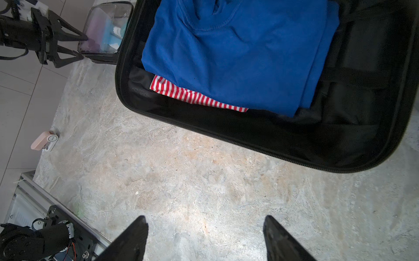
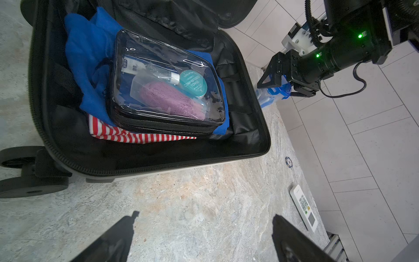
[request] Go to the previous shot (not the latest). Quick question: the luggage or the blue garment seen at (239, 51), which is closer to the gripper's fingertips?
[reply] The luggage
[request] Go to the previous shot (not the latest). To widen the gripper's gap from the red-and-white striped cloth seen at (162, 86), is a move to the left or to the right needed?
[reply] Right
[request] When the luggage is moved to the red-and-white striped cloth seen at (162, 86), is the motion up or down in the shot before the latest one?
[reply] Up
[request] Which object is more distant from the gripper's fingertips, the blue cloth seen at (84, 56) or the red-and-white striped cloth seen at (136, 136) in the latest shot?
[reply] The blue cloth
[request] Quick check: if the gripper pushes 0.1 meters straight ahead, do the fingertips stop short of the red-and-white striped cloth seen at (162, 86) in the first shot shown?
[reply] Yes
